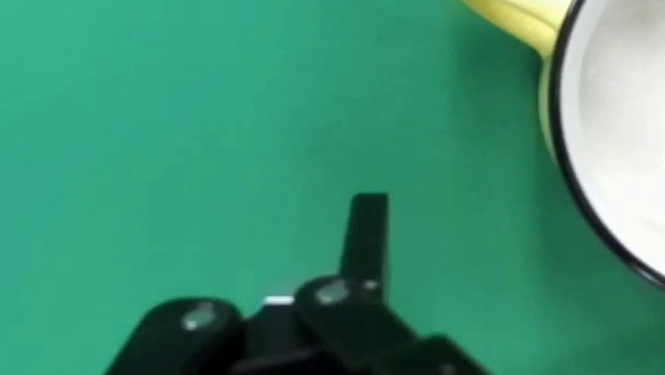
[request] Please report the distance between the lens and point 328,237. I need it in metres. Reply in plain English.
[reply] Point 328,237 has a depth from the camera of 0.263 metres.
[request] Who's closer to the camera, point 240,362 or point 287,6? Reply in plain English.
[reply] Between point 240,362 and point 287,6, the one that comes first in depth is point 240,362.
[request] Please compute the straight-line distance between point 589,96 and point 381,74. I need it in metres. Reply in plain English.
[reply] The direct distance between point 589,96 and point 381,74 works out to 0.065 metres.
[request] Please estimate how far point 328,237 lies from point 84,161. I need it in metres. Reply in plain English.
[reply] The direct distance between point 328,237 and point 84,161 works out to 0.084 metres.
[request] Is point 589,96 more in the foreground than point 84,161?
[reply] yep
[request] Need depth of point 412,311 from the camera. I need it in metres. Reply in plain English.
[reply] The picture puts point 412,311 at a depth of 0.261 metres.
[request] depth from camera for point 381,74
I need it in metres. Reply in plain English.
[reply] The camera's distance to point 381,74 comes out to 0.253 metres.
